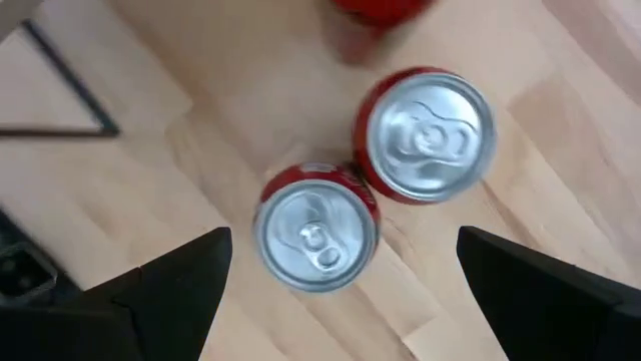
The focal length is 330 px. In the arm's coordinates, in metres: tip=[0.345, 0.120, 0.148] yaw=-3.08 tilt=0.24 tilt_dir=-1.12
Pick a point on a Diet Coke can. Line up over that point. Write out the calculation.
Diet Coke can: pixel (316, 221)
Spot straight below the gripper: (348, 211)
Error right in the image ≈ -0.014 m
Error up in the image ≈ -0.005 m
Image right, in the arm's axes = (cos(yaw), sin(yaw)) = (cos(-3.08), sin(-3.08)) = (-0.998, -0.062)
Image up, in the arm's axes = (-sin(yaw), cos(yaw)) = (0.062, -0.998)
Move = error right · image right + error up · image up = -0.014 · (-0.998, -0.062) + (-0.005) · (0.062, -0.998) = (0.014, 0.006) m
Goal = tip + move = (0.345, 0.120) + (0.014, 0.006) = (0.359, 0.126) m
Distance to move = √(0.014² + 0.006²) = 0.015 m
Lined up before the move (within 0.02 m)? 0.015 < 0.02, so yes
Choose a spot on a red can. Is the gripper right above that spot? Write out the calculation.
Red can: pixel (366, 33)
Spot straight below the gripper: (348, 211)
Error right in the image ≈ 0.012 m
Error up in the image ≈ 0.112 m
Image right, in the arm's axes = (cos(yaw), sin(yaw)) = (cos(-3.08), sin(-3.08)) = (-0.998, -0.062)
Image up, in the arm's axes = (-sin(yaw), cos(yaw)) = (0.062, -0.998)
Move = error right · image right + error up · image up = 0.012 · (-0.998, -0.062) + 0.112 · (0.062, -0.998) = (-0.005, -0.113) m
Goal = tip + move = (0.345, 0.120) + (-0.005, -0.113) = (0.340, 0.007) m
Distance to move = √((-0.005)² + (-0.113)²) = 0.113 m
Lined up (within 0.02 m)? 0.113 ≥ 0.02, so no
